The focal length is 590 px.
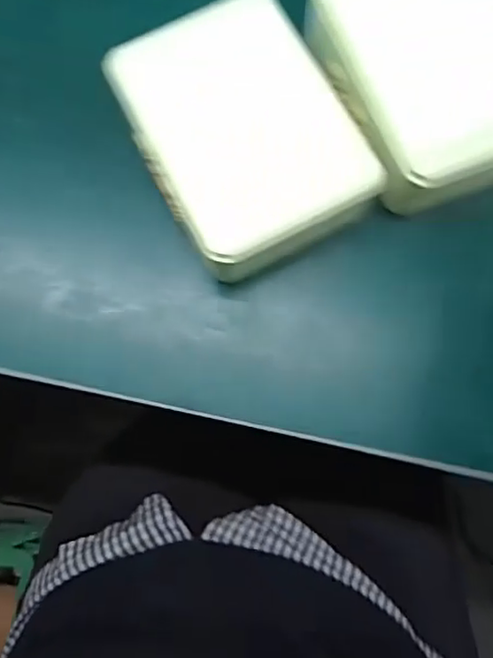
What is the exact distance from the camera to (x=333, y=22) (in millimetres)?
324

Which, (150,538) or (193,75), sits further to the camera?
(150,538)

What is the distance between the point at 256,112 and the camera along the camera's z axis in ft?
1.05

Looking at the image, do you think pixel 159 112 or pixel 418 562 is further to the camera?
pixel 418 562

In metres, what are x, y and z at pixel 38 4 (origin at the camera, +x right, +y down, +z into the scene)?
(-0.146, -0.227, 0.389)

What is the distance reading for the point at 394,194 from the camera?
34.8 centimetres

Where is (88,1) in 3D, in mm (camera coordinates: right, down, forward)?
(-109, -227, 387)

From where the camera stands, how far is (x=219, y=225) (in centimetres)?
30.7

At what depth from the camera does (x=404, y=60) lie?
13.16 inches

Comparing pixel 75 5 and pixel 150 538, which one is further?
pixel 150 538

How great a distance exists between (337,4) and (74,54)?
17.9 cm

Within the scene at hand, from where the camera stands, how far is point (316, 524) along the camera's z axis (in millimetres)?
520

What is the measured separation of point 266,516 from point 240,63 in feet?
0.99

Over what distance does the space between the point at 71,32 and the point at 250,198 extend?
0.643ft

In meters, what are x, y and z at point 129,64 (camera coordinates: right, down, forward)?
(-0.065, -0.147, 0.314)

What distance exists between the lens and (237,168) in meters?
0.32

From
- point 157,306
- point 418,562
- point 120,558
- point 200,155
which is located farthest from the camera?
point 418,562

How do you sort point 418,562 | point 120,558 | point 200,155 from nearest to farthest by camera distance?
point 200,155 → point 120,558 → point 418,562

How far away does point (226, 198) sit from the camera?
0.31 metres

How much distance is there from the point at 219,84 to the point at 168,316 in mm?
136

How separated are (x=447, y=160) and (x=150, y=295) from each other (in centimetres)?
18.3

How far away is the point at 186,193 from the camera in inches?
12.06

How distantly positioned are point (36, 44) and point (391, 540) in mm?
462
